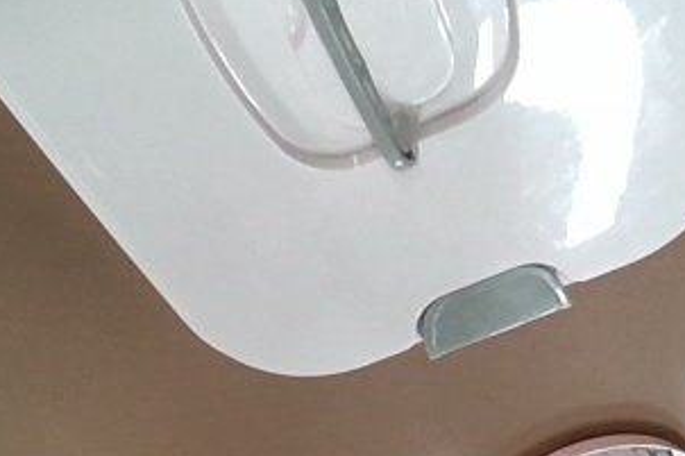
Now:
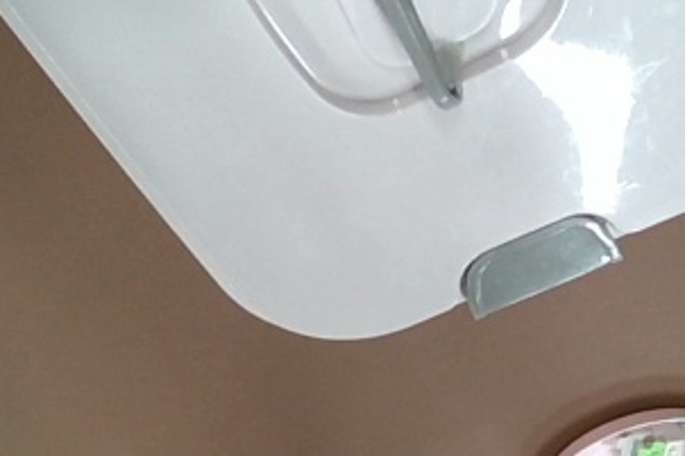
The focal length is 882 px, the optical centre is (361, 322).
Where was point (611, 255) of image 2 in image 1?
[560, 302]
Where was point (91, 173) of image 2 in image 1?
[64, 201]
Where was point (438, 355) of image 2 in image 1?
[401, 380]
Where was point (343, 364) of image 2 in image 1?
[308, 387]
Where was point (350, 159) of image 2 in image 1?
[312, 210]
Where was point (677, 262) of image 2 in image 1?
[632, 295]
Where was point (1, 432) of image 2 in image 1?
out of view
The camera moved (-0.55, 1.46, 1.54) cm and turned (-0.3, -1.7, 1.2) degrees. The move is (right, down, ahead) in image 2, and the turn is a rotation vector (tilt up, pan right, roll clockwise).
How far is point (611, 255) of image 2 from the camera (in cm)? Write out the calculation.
Same point in image 1: (560, 302)
Lens distortion: small
Corrected for the turn = (560, 302) rotated by (0.3, 1.7, -1.2) degrees = (587, 293)
Shift in y = 293 − 255 = 38 px
Pixels from centre = 293 − 322 = -29 px
Depth = (focal length × move down − pixels from centre × move ahead) / shift = (882 × 1.46 − (-29) × 1.54) / 38 = (1287.72 − (-44.66)) / 38 = 1332.38 / 38 = 35.1 cm
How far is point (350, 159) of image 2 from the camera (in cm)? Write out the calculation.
Same point in image 1: (312, 210)
Lens distortion: small
Corrected for the turn = (312, 210) rotated by (0.3, 1.7, -1.2) degrees = (336, 206)
Shift in y = 206 − 159 = 47 px
Pixels from centre = 206 − 322 = -116 px
Depth = (focal length × move down − pixels from centre × move ahead) / shift = (882 × 1.46 − (-116) × 1.54) / 47 = (1287.72 − (-178.64)) / 47 = 1466.36 / 47 = 31.2 cm
